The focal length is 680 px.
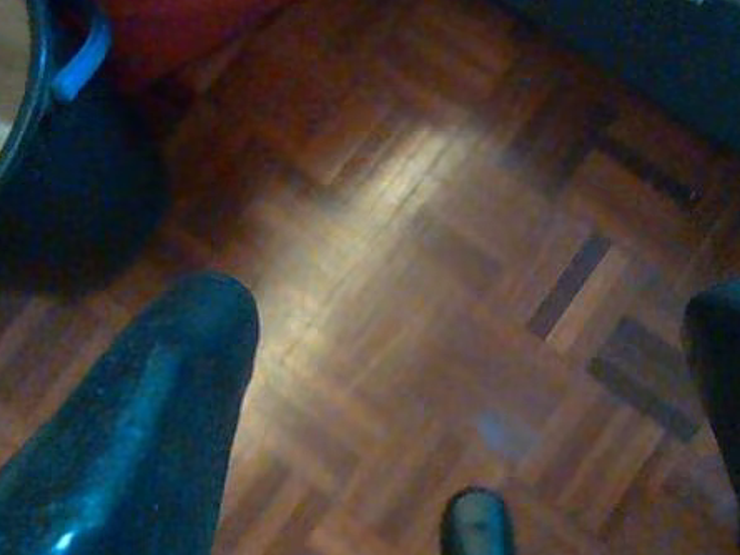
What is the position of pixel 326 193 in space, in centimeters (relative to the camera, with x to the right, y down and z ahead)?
(-4.4, -8.6, 69.3)

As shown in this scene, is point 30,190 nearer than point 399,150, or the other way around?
point 30,190

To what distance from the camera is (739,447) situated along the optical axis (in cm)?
8.3

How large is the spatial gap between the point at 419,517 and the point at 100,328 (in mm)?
368

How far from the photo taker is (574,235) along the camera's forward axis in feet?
2.167

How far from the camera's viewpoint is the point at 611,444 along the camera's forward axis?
631 mm

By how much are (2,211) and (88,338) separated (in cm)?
29.0

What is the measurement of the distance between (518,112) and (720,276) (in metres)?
0.263

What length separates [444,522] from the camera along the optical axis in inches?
24.76

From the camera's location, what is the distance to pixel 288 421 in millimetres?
664

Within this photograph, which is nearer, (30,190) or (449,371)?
(30,190)

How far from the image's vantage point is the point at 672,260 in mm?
645

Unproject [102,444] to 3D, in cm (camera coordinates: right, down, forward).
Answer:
(-2.4, 1.5, 6.2)

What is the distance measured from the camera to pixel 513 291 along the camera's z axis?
660 millimetres

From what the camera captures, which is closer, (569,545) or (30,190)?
(30,190)

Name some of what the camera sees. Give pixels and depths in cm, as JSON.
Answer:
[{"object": "wood floor", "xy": [441, 230], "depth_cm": 67.5}]

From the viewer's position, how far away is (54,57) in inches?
16.50

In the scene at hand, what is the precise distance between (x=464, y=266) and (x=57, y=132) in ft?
1.252
